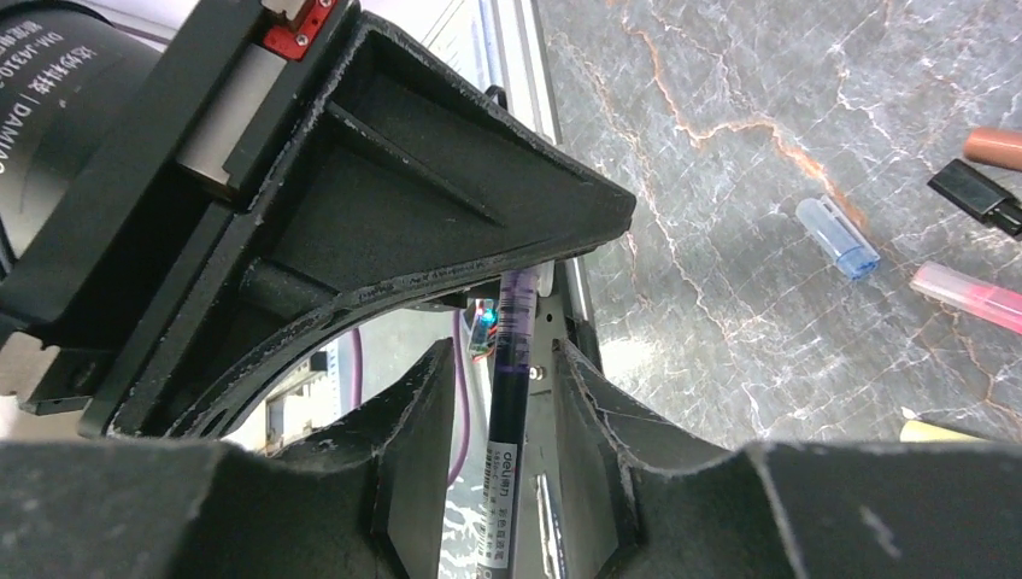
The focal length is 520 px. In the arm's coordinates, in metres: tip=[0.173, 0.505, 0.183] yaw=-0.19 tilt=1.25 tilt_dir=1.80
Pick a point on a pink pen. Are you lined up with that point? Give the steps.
Pink pen: at (991, 302)
Where the gripper would land, going straight down: (502, 349)
Error right in the picture ~ 0.086 m
Error up in the picture ~ 0.020 m
Picture right, in the arm's axes = (cos(yaw), sin(yaw)) = (cos(-0.19), sin(-0.19)) = (0.982, -0.189)
Picture up, in the arm's axes = (-sin(yaw), cos(yaw)) = (0.189, 0.982)
Move = error right * picture right + error up * picture up = 0.086 * (0.982, -0.189) + 0.020 * (0.189, 0.982) = (0.088, 0.003) m
Target = tip + move = (0.173, 0.505) + (0.088, 0.003) = (0.261, 0.508) m
Length of the move = sqrt(0.088**2 + 0.003**2) = 0.088 m
Lined up (within 0.02 m)? 0.088 >= 0.02, so no
